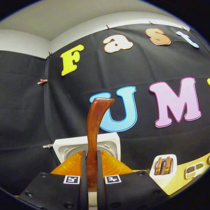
Estimate the real-world distance between the handle at <95, 126> and the spot at <105, 73>.
Answer: 0.637 meters.
Find which of the handle at <95, 126> and the spot at <120, 39> lies farther from the camera.
Answer: The spot at <120, 39>.
Can you tell me whether the spot at <47, 67> or the spot at <167, 81> is closer to the camera?
Answer: The spot at <167, 81>.
How far from the camera would you say the spot at <22, 81> is?
Answer: 0.726 meters.
For this image, is the camera closer to the spot at <105, 73> or not, when compared with the spot at <70, 38>? True or false?
Answer: True.
